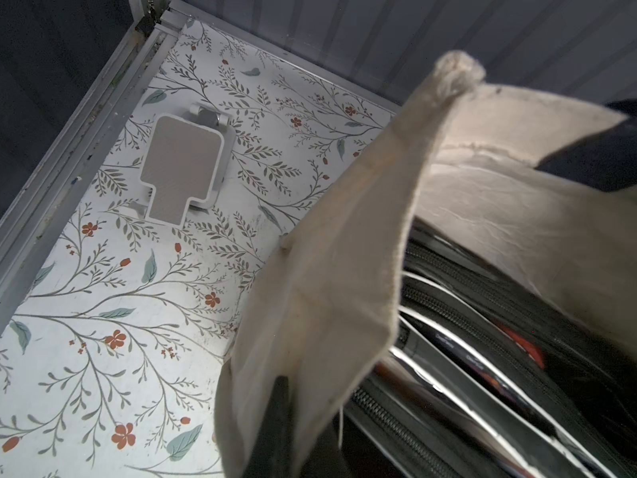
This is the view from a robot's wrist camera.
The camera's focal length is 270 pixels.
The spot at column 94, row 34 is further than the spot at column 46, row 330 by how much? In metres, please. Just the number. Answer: 0.095
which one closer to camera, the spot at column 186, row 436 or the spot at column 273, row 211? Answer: spot at column 186, row 436
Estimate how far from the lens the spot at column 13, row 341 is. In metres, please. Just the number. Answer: 0.204
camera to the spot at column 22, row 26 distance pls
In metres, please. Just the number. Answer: 0.224
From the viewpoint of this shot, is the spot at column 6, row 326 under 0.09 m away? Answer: no
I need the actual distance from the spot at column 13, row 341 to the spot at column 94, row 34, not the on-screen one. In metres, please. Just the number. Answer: 0.340
